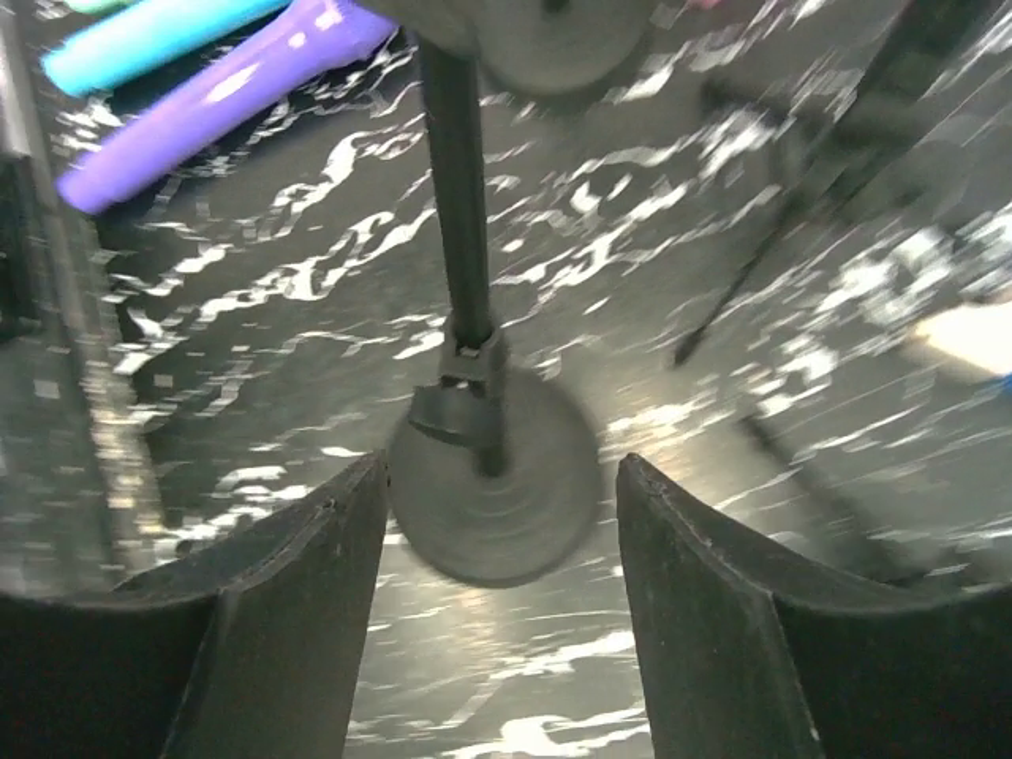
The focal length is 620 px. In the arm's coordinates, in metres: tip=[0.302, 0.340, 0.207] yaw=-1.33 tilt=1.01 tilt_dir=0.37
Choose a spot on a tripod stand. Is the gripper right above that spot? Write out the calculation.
Tripod stand: pixel (497, 483)
Spot straight below the gripper: (573, 469)
Offset right in the image ≈ -0.042 m
Offset up in the image ≈ -0.008 m
Image right, in the arm's axes = (cos(yaw), sin(yaw)) = (cos(-1.33), sin(-1.33)) = (0.238, -0.971)
Image up, in the arm's axes = (-sin(yaw), cos(yaw)) = (0.971, 0.238)
Move = offset right * image right + offset up * image up = -0.042 * (0.238, -0.971) + (-0.008) * (0.971, 0.238) = (-0.018, 0.039) m
Target = tip + move = (0.302, 0.340) + (-0.018, 0.039) = (0.284, 0.379) m
Length of the move = sqrt((-0.018)^2 + 0.039^2) = 0.043 m
Lined up (within 0.02 m)? 0.043 >= 0.02, so no
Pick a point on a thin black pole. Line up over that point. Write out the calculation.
Thin black pole: pixel (448, 75)
Spot straight below the gripper: (573, 469)
Offset right in the image ≈ 0.000 m
Offset up in the image ≈ 0.069 m
Image right, in the arm's axes = (cos(yaw), sin(yaw)) = (cos(-1.33), sin(-1.33)) = (0.238, -0.971)
Image up, in the arm's axes = (-sin(yaw), cos(yaw)) = (0.971, 0.238)
Move = offset right * image right + offset up * image up = 0.000 * (0.238, -0.971) + 0.069 * (0.971, 0.238) = (0.067, 0.016) m
Target = tip + move = (0.302, 0.340) + (0.067, 0.016) = (0.369, 0.356) m
Length of the move = sqrt(0.067^2 + 0.016^2) = 0.069 m
Lined up before the move (within 0.02 m)? 0.069 >= 0.02, so no
